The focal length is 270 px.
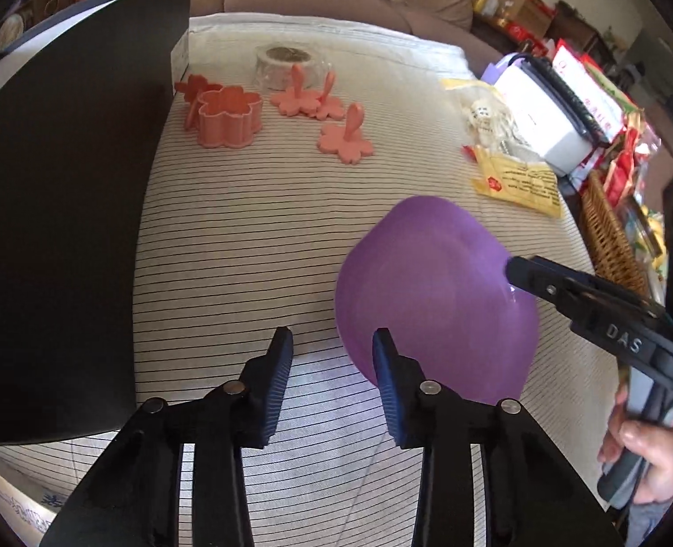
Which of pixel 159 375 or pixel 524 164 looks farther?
pixel 524 164

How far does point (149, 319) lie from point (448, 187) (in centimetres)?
23.2

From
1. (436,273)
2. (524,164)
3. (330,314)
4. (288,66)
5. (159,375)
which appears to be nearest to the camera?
(159,375)

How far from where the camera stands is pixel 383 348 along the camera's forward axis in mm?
100

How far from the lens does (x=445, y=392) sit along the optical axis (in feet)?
0.243

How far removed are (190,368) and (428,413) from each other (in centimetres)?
10.3

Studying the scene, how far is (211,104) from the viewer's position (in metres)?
0.155

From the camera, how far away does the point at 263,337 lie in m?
0.126

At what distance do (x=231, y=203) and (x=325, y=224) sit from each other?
0.058m

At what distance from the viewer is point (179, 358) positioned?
0.110 meters

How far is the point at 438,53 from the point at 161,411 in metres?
0.553

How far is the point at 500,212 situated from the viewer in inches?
8.71

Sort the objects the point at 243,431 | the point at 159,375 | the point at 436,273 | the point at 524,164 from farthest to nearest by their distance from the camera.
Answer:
the point at 524,164, the point at 436,273, the point at 159,375, the point at 243,431

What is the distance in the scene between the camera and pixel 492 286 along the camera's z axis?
0.551 ft

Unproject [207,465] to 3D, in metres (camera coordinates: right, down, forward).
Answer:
(-0.030, 0.045, 0.048)

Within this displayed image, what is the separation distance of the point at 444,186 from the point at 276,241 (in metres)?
0.149

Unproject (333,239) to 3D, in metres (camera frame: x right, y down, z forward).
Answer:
(-0.002, -0.020, 0.159)

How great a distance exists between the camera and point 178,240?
0.132m

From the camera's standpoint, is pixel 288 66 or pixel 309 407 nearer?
pixel 309 407

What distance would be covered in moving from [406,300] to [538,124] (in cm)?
35.4

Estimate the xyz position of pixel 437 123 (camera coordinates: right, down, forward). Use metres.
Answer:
(0.113, -0.166, 0.258)

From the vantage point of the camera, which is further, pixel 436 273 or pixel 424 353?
pixel 436 273

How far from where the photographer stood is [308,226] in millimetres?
158
